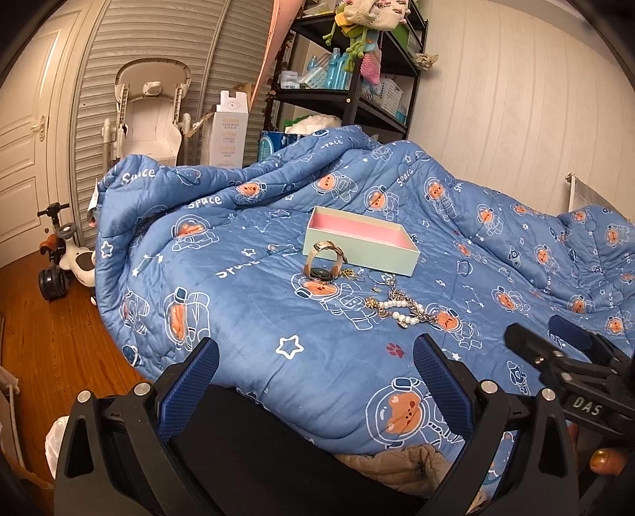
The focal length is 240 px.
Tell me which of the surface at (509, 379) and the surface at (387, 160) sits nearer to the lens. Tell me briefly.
That would be the surface at (509, 379).
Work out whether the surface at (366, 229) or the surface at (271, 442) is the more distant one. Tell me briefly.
The surface at (366, 229) is further.
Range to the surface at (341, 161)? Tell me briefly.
About 66.2 centimetres from the camera.
